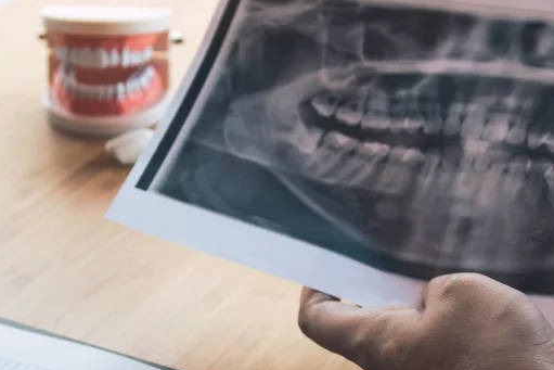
### Judging by the image, how wide do you think the dental teeth model at pixel (105, 67) is?
[A] 42 mm [B] 119 mm [C] 71 mm [D] 201 mm
[C]

### Depth of the white paper document at pixel (478, 145) from the viewer?
[A] 1483 mm [B] 2897 mm [C] 759 mm [D] 5659 mm
[C]

### Need depth of the dental teeth model at pixel (105, 67) from the camera.
[A] 388 mm [B] 4091 mm [C] 1866 mm [D] 851 mm
[D]

